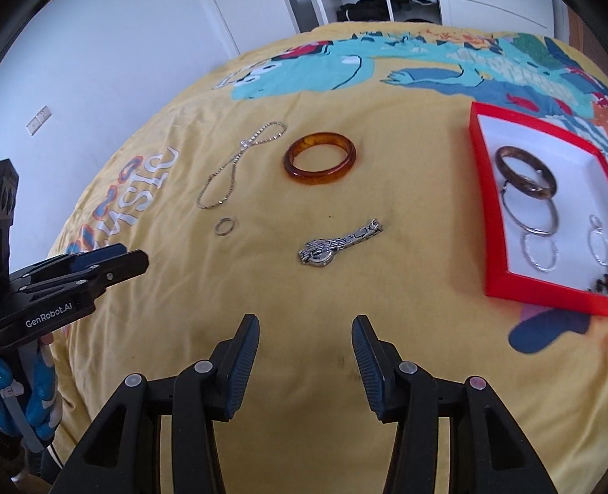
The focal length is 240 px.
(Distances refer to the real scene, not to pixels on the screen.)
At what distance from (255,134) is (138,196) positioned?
0.724 ft

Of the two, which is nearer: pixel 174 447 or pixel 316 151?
pixel 174 447

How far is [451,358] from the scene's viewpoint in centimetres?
11.5

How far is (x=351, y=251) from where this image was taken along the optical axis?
178mm

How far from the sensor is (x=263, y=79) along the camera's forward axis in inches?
18.30

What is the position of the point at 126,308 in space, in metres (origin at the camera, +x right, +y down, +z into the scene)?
(-0.193, 0.064, 0.207)

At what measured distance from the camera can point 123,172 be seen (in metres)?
0.432

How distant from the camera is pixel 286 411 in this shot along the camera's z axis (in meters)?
0.126

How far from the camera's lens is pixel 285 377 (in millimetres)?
139

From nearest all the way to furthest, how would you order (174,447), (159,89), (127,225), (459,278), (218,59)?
(174,447)
(459,278)
(127,225)
(159,89)
(218,59)

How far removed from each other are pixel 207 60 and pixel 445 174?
235.3cm

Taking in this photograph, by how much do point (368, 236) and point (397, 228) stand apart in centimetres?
2.4

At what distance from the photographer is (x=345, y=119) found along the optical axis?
0.270 metres

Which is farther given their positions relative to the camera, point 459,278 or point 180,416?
point 459,278

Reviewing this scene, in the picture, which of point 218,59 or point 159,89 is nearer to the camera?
point 159,89

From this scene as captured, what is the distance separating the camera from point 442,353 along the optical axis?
0.387 ft

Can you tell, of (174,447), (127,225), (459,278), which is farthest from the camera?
(127,225)

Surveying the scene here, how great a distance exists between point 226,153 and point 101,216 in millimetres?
288

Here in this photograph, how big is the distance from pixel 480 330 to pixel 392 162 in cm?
16.5

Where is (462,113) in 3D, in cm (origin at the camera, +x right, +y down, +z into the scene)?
(19.4, -16.9, 22.2)

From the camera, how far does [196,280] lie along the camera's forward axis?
8.02 inches

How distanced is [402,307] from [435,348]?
0.035m

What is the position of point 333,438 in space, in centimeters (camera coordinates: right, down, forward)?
(1.7, 11.2, 10.9)
